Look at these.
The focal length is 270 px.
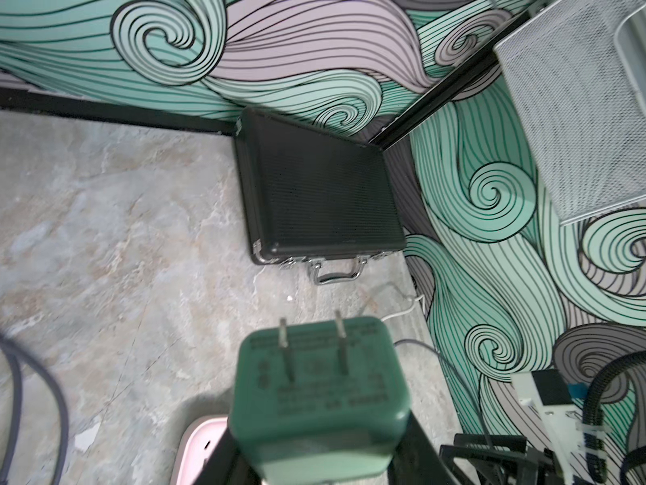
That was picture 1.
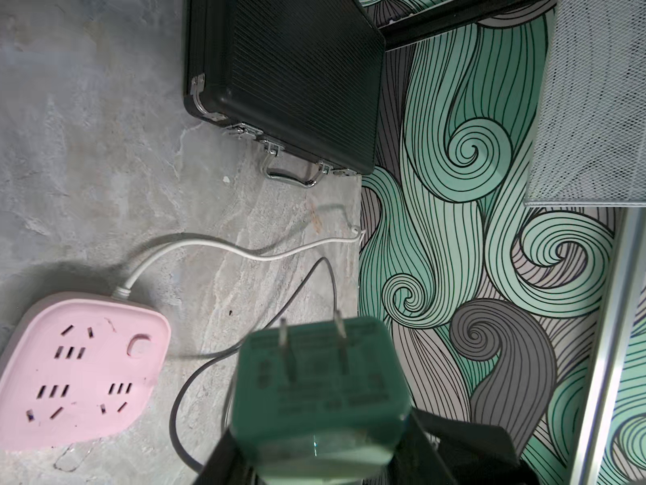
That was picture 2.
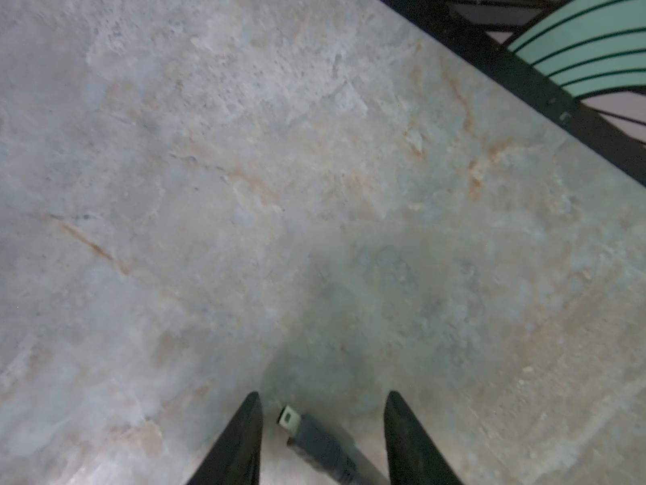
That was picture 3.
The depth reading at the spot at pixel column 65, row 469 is 91mm.
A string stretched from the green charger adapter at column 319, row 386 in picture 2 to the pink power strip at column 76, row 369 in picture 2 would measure 228mm.
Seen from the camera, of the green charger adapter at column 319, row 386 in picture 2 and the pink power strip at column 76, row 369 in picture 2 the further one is the pink power strip.
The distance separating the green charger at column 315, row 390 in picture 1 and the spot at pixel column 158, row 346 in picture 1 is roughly 299mm.
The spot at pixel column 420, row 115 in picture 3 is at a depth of 122mm.
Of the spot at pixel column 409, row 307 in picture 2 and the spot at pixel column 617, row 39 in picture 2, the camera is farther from the spot at pixel column 409, row 307 in picture 2.
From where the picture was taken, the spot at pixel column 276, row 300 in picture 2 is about 394mm away.
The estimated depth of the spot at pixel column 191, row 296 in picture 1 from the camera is 327mm.
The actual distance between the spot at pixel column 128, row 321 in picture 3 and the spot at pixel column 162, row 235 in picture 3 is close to 31mm.
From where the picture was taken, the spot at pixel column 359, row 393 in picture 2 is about 64mm away.
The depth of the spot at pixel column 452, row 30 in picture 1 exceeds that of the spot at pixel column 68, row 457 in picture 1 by 203mm.
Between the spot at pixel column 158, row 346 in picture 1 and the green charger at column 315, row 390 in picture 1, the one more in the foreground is the green charger at column 315, row 390 in picture 1.
